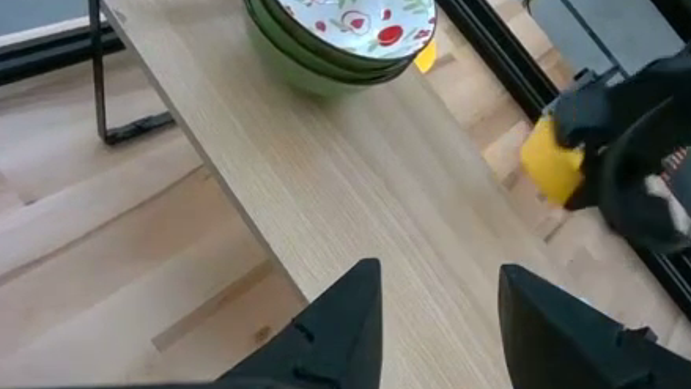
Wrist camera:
### The spot at pixel column 557, row 0 is how far from the camera? Give it in cm. No need to be exact. Answer in JSON.
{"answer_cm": 265}

### What distance separates the spot at pixel column 140, row 29 from the camera? Give it in cm. No need to be exact. Answer in JSON.
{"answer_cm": 32}

### Which is the more distant of the spot at pixel column 325, row 328 and the spot at pixel column 591, row 222? Answer in JSON.
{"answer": "spot at pixel column 591, row 222"}

### Along the viewing direction, how far away is the spot at pixel column 421, row 342? Give it in cm. No need to be exact. Answer in JSON.
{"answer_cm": 31}

